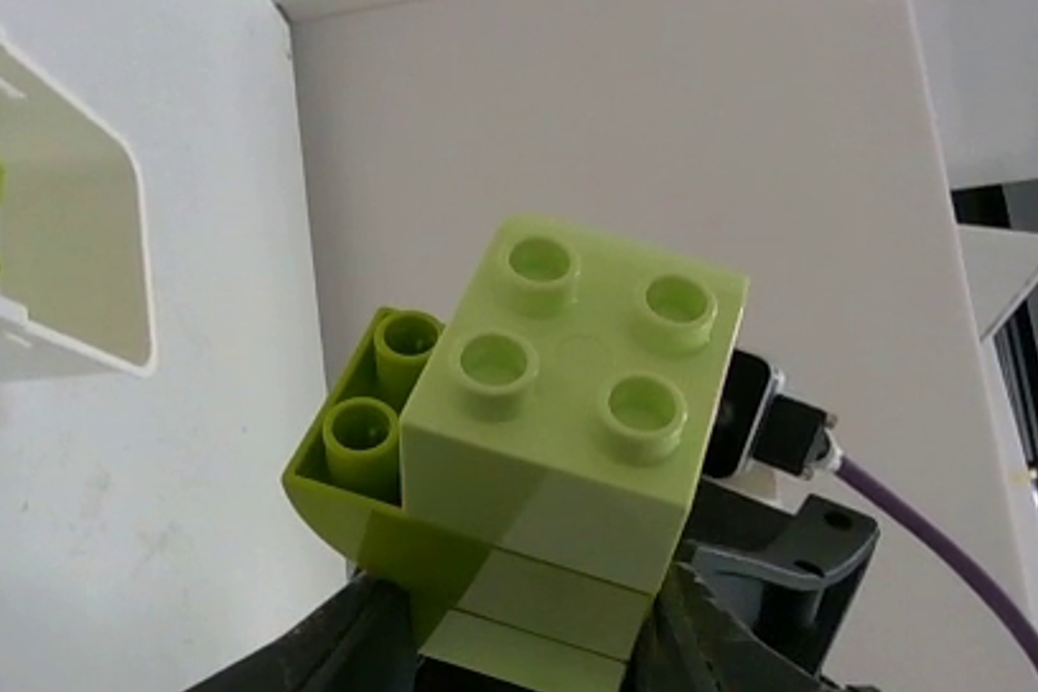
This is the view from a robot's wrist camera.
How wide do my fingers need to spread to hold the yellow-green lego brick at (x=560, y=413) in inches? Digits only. 1.2
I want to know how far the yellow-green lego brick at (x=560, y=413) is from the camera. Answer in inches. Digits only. 4.2
